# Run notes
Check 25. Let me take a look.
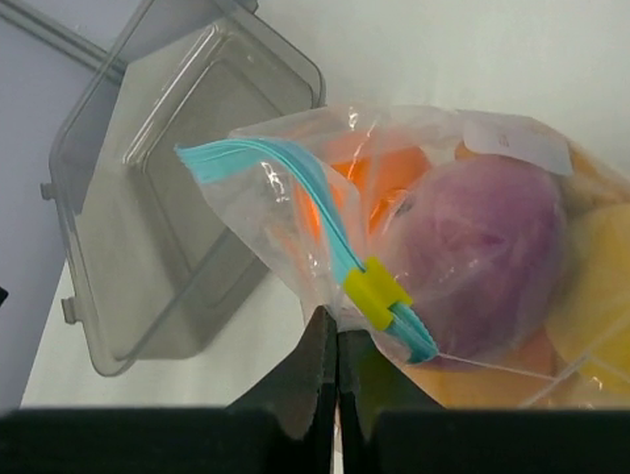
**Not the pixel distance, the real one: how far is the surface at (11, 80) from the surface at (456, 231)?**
around 797 millimeters

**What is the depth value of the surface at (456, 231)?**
around 192 millimeters

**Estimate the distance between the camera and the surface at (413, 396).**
around 82 millimeters

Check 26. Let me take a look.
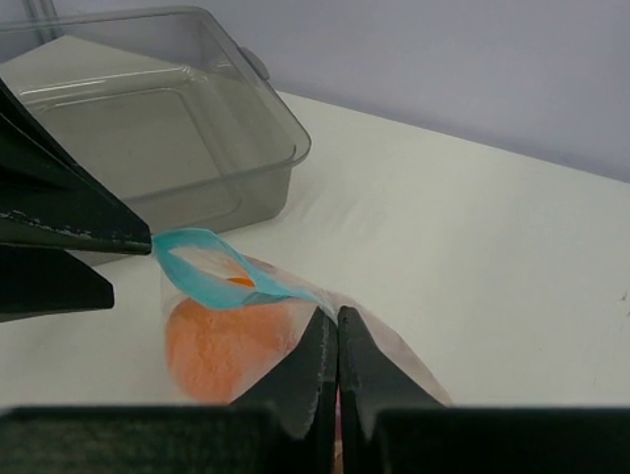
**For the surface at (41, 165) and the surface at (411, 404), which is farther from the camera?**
the surface at (41, 165)

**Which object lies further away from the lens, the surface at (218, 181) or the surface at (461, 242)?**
the surface at (461, 242)

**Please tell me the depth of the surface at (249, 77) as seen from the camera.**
around 580 millimeters

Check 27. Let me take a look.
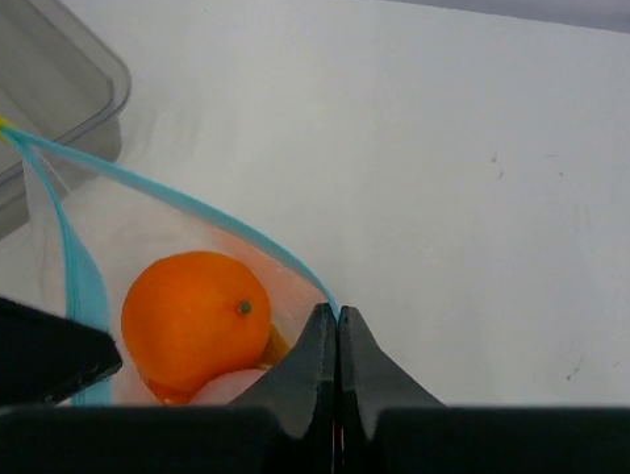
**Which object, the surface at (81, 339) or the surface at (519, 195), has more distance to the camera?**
the surface at (519, 195)

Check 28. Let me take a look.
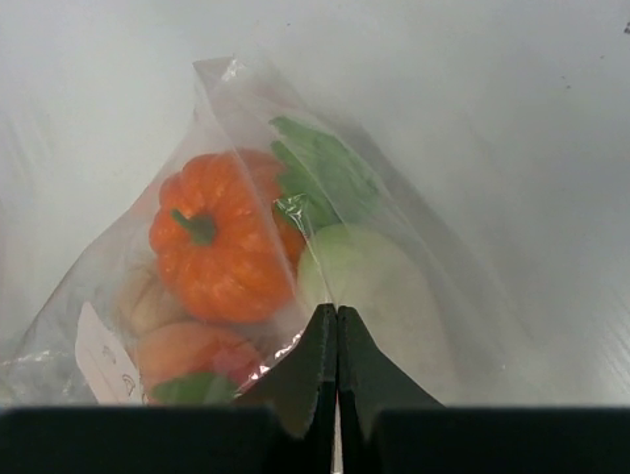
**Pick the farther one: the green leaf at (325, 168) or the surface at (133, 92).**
the surface at (133, 92)

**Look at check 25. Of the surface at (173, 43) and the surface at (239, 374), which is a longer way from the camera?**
the surface at (173, 43)

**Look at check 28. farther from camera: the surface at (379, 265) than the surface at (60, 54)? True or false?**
false

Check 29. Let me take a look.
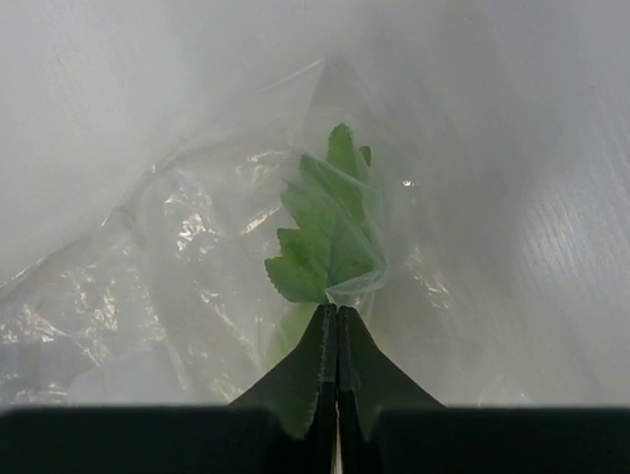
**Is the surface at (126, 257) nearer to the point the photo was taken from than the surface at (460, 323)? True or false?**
false

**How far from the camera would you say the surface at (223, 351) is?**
around 234 millimeters

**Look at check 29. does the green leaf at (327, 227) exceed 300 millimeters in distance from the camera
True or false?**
false

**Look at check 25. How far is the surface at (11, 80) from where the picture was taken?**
around 775 millimeters

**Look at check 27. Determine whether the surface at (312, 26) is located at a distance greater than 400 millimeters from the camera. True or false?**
true

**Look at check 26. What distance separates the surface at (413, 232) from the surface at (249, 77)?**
around 251 millimeters

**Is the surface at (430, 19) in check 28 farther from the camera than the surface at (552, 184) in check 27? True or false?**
false

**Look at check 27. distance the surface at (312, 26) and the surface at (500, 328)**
around 366 millimeters

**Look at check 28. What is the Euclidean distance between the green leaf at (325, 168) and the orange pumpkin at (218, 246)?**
around 62 millimeters

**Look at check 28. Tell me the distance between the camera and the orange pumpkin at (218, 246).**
around 209 millimeters

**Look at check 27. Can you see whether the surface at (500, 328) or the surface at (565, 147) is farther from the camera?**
the surface at (565, 147)

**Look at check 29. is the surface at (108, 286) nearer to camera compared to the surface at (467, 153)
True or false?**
false

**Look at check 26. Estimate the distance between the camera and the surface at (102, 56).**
around 762 millimeters

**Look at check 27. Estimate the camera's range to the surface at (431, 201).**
around 461 millimeters

